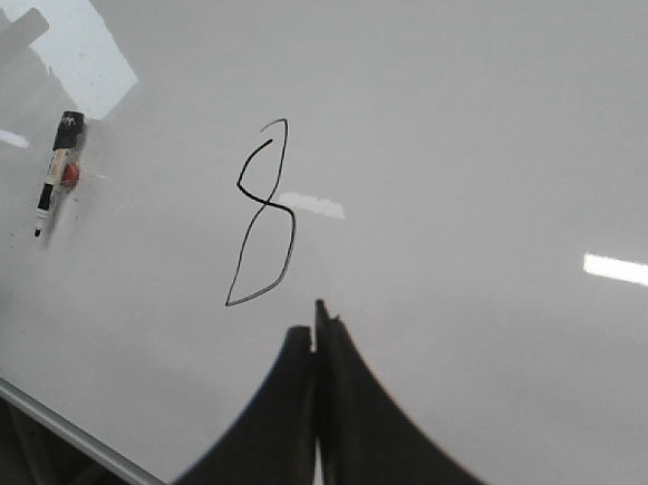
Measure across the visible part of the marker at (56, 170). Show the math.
Actual span ~ 14.0 cm
Edges: (35, 235), (76, 112)
Span in the image = sqrt((76 - 35)**2 + (235 - 112)**2) = 130 px
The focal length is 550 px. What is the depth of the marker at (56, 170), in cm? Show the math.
Depth = focal length * actual span / span in the image = 550 * 14.0 / 130 = 59.2 cm
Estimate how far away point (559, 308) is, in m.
0.349
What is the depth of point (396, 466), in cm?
6.6
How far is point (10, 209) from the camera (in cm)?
64.2
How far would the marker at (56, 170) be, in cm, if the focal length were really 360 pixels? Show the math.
Depth = focal length * actual span / span in the image = 360 * 14.0 / 130 = 38.8 cm
